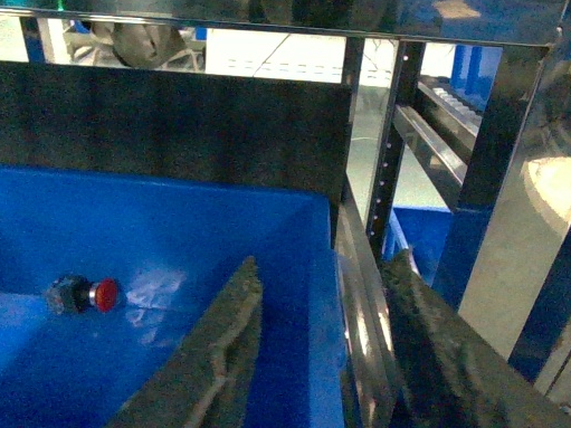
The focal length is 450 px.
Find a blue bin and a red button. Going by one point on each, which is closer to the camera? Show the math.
Blue bin: pixel (2, 361), depth: about 45.6 cm
Red button: pixel (104, 298), depth: about 50.5 cm
Comparison: 45.6 < 50.5
Closer: blue bin
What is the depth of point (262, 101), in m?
0.462
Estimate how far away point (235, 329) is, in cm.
7.5
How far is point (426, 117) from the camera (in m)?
0.812
